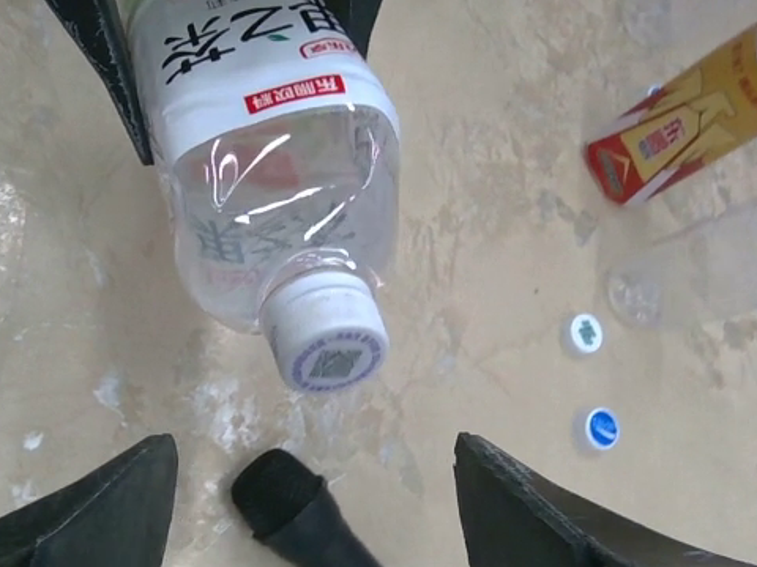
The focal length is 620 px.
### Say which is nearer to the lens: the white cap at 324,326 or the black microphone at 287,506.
white cap

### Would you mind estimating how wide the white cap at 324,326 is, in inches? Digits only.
1

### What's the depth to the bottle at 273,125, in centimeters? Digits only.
16

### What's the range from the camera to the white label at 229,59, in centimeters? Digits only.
17

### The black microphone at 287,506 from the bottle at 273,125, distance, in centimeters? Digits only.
21

